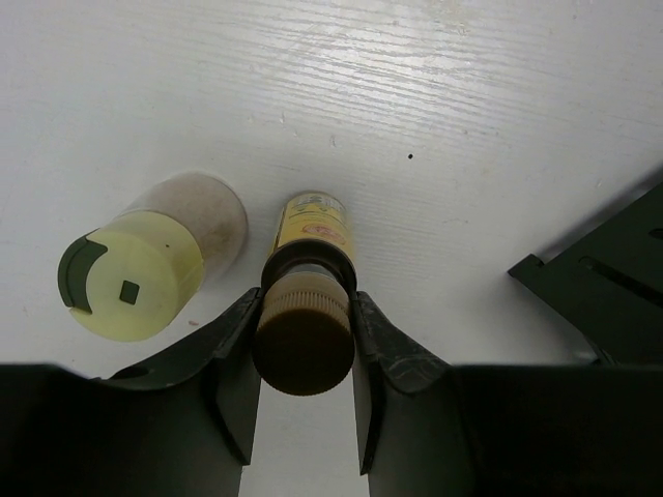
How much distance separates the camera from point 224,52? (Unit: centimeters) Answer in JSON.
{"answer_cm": 22.8}
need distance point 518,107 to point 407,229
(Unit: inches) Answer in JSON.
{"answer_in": 3.8}
